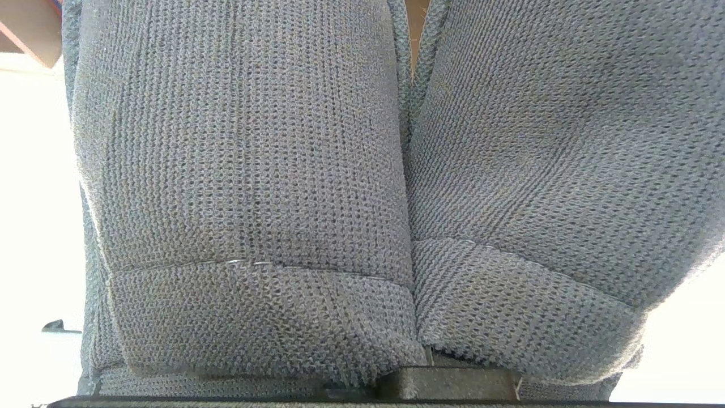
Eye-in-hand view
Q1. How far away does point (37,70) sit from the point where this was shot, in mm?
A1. 755 mm

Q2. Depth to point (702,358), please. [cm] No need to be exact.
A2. 63 cm

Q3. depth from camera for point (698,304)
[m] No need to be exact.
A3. 0.66 m

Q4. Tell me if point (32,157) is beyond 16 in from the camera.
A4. Yes

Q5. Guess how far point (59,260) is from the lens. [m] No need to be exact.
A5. 0.66 m

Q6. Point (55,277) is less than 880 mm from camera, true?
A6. Yes

